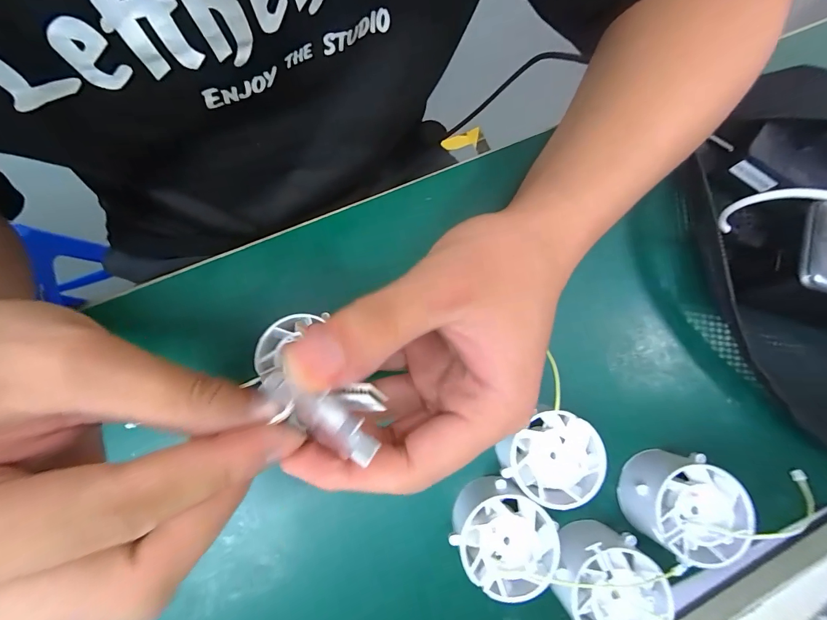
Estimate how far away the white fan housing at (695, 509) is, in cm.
19.9
